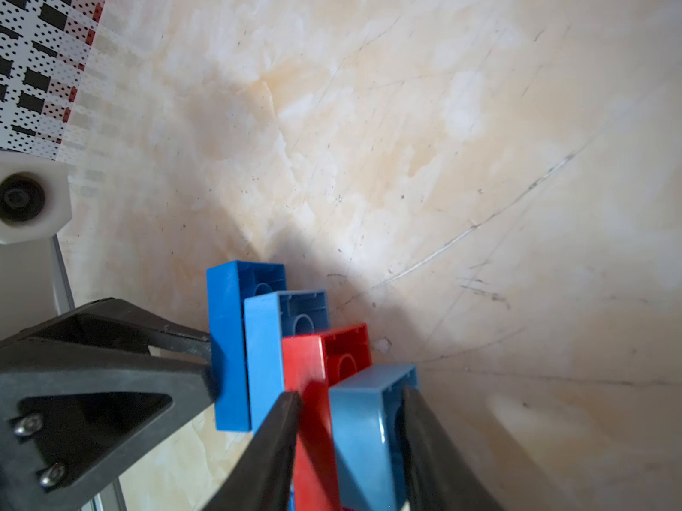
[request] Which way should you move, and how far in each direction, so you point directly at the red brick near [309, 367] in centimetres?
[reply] 1.3 to the left, 1.2 up
